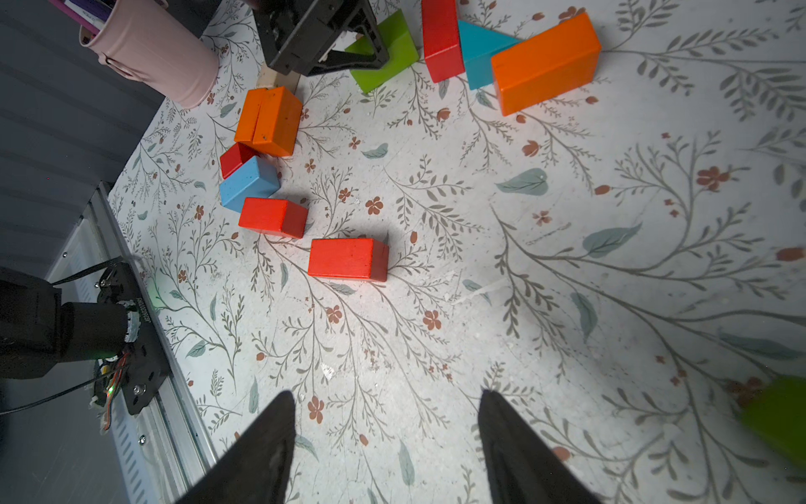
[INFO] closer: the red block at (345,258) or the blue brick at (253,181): The red block.
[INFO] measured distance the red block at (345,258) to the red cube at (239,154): 17.9 cm.
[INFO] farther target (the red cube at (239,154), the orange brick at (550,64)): The red cube.
